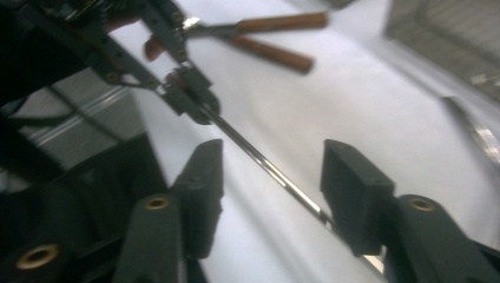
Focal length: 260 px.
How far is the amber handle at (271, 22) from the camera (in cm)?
28.3
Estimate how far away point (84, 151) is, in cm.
115.1
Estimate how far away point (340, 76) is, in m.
0.235
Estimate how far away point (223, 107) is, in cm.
24.4
